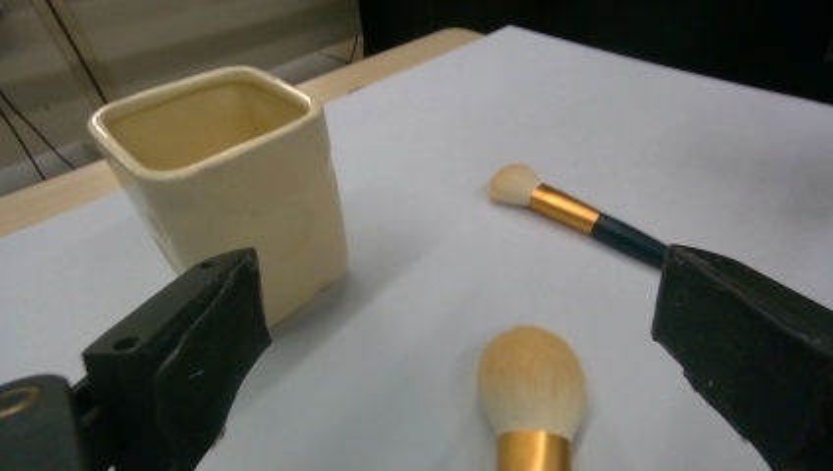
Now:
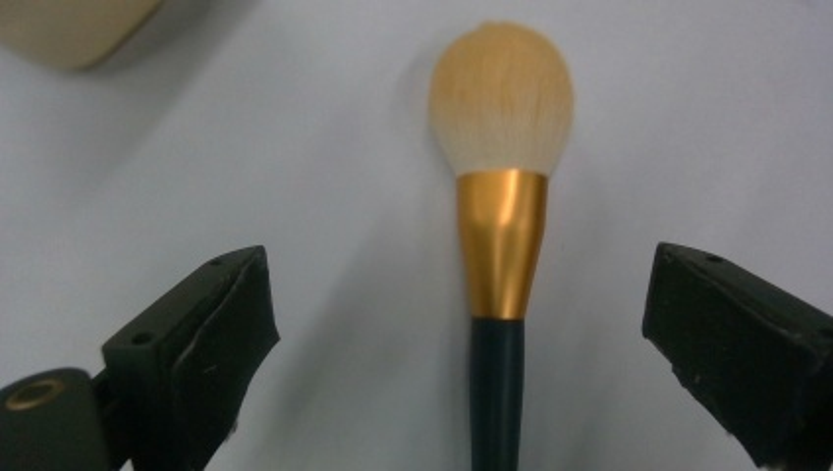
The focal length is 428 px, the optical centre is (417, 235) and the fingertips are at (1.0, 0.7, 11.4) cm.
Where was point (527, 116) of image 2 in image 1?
[547, 390]
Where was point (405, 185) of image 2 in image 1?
[457, 446]
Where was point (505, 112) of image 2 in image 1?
[531, 386]
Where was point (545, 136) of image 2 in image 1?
[564, 406]
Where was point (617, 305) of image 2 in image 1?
out of view
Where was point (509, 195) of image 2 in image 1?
[539, 452]
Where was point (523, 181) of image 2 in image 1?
[549, 442]
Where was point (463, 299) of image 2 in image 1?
out of view
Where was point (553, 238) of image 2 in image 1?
out of view
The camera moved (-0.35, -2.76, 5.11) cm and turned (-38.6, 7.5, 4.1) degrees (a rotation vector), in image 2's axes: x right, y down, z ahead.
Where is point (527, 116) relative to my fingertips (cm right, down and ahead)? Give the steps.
Match in image 1: (547, 390)
Lens distortion: small
With the camera's turn undone = (547, 390) rotated by (38.6, -7.5, -4.1) degrees = (486, 82)
Disparity in x = 486 - 527 = -41 px
Pixels from centre = 486 - 417 = 69 px
Depth = (focal length * move right - pixels from centre * move ahead) / disparity = (428 * (-0.35) - 69 * 5.11) / (-41) = (-149.8 - 352.59) / (-41) = -502.39 / (-41) = 12.3 cm
Right of the camera = (x - centre x) * depth / focal length = (527 - 417) * 12.3 / 428 = 3.2 cm
Down from the camera = (y - centre y) * depth / focal length = (116 - 235) * 12.3 / 428 = -3.4 cm
From the fingertips = (right, down, depth) - fingertips = (3.2, -3.4, 12.3) - (1.0, 0.7, 11.4) = (2.2, -4.1, 0.9) cm
Is that point where the fingertips would close? no
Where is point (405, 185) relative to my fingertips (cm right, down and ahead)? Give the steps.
Match in image 1: (457, 446)
Lens distortion: small
With the camera's turn undone = (457, 446) rotated by (38.6, -7.5, -4.1) degrees = (401, 140)
Disparity in y = 140 - 185 = -45 px
Pixels from centre = 140 - 235 = -95 px
Depth = (focal length * move down - pixels from centre * move ahead) / disparity = (428 * (-2.76) - (-95) * 5.11) / (-45) = (-1181.28 - (-485.45)) / (-45) = -695.83 / (-45) = 15.5 cm
Right of the camera = (x - centre x) * depth / focal length = (405 - 417) * 15.5 / 428 = -0.4 cm
Down from the camera = (y - centre y) * depth / focal length = (185 - 235) * 15.5 / 428 = -1.8 cm
From the fingertips = (right, down, depth) - fingertips = (-0.4, -1.8, 15.5) - (1.0, 0.7, 11.4) = (-1.4, -2.5, 4.1) cm
Is that point where the fingertips would close? no
